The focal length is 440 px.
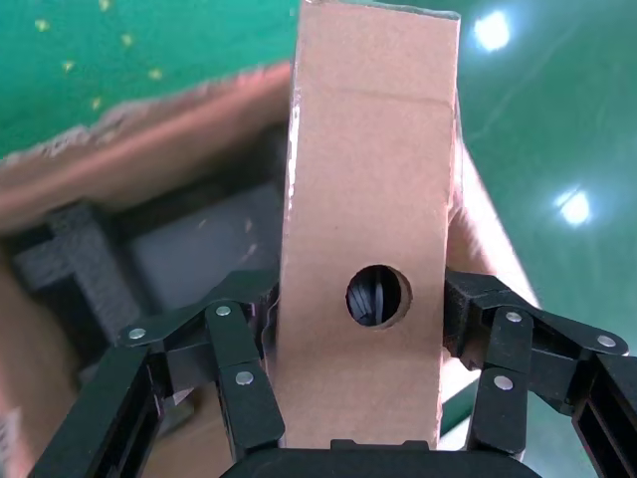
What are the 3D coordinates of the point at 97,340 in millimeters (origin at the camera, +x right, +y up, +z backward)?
(-259, -118, -512)

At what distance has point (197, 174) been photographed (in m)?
0.533

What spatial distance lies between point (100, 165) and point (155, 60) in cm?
21.4

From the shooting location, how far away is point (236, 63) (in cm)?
55.2

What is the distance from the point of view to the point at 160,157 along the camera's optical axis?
43.0 centimetres

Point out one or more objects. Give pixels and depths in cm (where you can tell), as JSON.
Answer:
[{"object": "carton", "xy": [106, 159], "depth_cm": 37.6}, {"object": "box", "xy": [370, 149]}]

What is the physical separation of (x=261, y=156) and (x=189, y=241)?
5.53 inches

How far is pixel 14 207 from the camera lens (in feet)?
1.268

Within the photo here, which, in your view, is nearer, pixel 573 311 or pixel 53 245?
pixel 53 245

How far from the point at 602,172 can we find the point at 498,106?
8.40 inches

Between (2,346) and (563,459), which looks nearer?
(2,346)

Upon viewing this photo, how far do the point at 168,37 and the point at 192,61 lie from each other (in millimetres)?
39

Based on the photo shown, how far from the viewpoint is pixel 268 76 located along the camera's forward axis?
36.7cm

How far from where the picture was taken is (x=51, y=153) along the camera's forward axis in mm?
325

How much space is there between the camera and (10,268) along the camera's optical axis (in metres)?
0.436

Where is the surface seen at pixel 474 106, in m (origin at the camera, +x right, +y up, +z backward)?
(0.228, 0.194, -0.627)

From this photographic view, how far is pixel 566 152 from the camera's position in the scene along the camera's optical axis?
662 millimetres

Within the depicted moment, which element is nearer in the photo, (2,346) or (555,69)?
(2,346)
